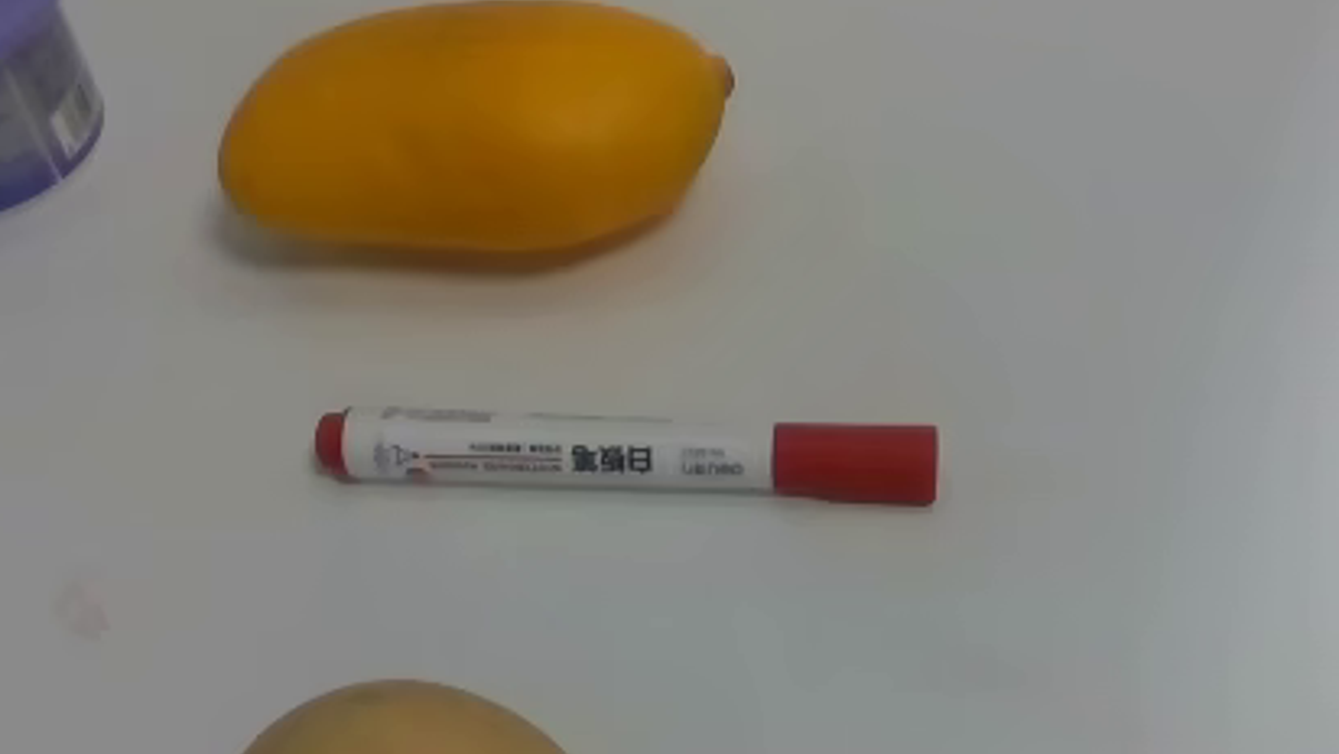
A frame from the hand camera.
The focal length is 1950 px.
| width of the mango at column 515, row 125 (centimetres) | 6 |
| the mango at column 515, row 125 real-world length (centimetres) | 11 |
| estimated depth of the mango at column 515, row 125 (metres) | 0.45 |
